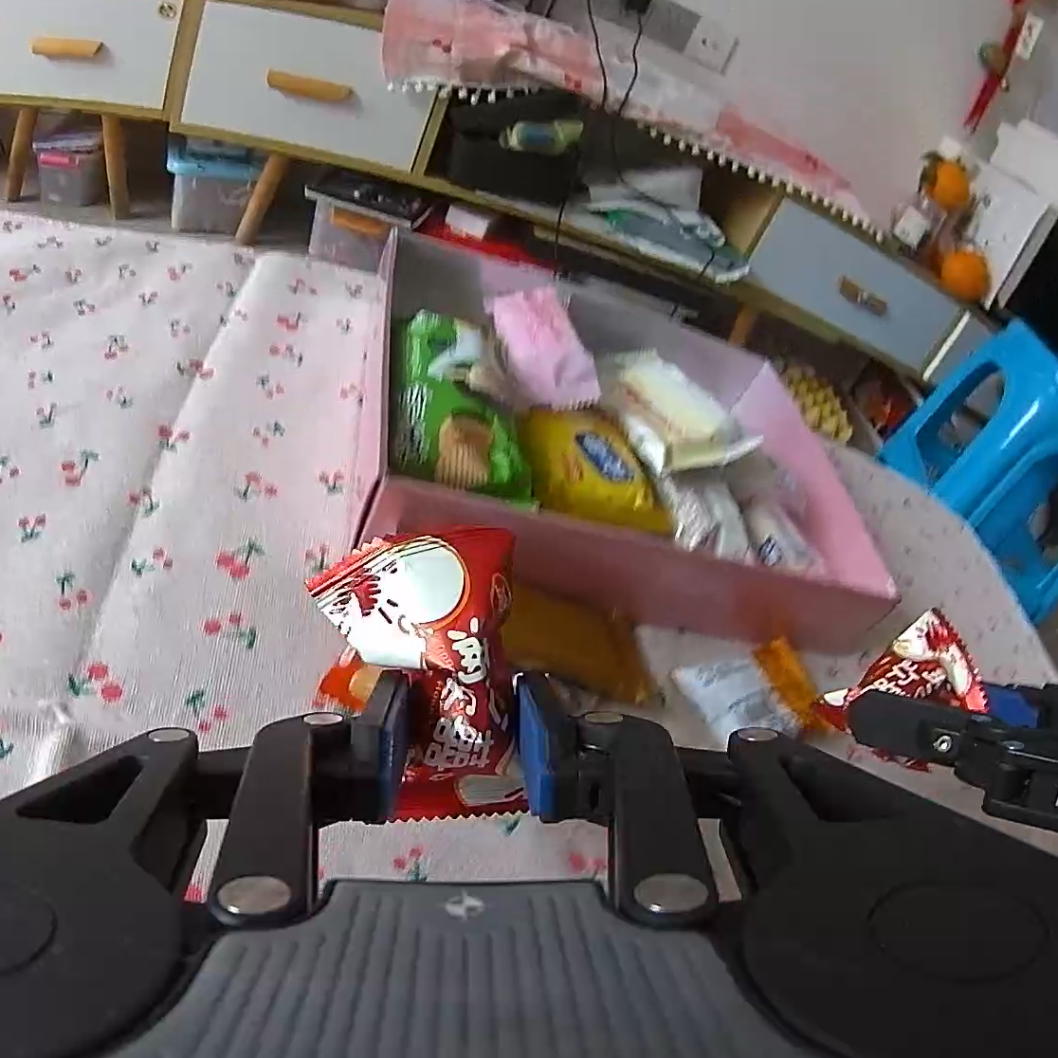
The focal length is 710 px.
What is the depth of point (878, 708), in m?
0.18
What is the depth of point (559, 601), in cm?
25.1
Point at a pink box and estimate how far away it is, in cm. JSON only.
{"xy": [638, 574], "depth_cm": 25.7}
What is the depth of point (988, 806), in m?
0.14
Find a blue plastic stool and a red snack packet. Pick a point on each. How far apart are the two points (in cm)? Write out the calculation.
Blue plastic stool: pixel (1048, 421), depth ≈ 75.4 cm
Red snack packet: pixel (422, 605), depth ≈ 14.7 cm
Offset across the image ≈ 88.1 cm
Depth offset = 75.4 - 14.7 = 60.7 cm
Straight-line distance = √(offset across the image² + depth offset²) = √(88.1² + 60.7²) = 107.0 cm
